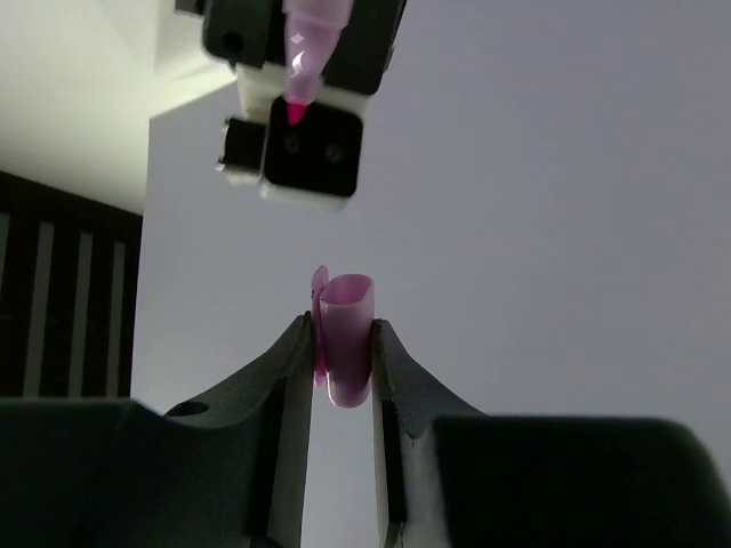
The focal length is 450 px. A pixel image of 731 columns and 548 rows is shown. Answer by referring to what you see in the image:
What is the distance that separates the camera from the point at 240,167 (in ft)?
0.64

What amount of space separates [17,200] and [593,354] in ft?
4.45

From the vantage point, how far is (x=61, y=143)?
3.559 ft

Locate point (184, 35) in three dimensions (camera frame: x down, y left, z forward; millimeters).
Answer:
(-450, 335, 826)

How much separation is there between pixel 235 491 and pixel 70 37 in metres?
1.03

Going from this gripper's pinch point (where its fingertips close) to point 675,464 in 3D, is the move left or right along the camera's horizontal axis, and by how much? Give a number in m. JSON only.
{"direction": "right", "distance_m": 0.029}

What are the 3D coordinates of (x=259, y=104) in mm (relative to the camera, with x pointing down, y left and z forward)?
(-73, 44, 188)

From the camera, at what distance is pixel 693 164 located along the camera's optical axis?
1.944ft

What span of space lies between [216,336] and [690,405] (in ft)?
2.52

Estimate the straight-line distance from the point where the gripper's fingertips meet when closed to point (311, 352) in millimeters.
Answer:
17

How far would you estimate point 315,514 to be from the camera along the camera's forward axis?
71.4 cm

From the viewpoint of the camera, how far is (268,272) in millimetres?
826

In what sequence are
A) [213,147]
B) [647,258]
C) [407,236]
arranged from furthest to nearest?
[213,147] > [407,236] > [647,258]

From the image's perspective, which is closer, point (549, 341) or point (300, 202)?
point (300, 202)

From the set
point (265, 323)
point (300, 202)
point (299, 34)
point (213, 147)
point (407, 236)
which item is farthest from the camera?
point (213, 147)

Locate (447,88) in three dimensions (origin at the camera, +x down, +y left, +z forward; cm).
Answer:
(-32.8, -14.5, 77.5)

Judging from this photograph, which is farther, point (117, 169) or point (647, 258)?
point (117, 169)

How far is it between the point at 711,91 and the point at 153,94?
99.9 cm

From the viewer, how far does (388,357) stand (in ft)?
0.35

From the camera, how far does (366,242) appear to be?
794 millimetres

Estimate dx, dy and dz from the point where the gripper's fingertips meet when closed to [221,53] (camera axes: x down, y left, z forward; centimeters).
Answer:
(-9.3, 4.2, 0.1)

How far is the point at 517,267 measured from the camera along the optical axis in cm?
67.6

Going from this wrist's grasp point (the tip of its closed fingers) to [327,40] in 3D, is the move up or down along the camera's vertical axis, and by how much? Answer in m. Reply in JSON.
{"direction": "up", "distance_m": 0.073}

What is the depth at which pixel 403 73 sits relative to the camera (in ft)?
2.69

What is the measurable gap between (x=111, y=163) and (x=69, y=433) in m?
1.35

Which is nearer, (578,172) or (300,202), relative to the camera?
(300,202)

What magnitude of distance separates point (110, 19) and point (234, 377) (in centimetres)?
94.2
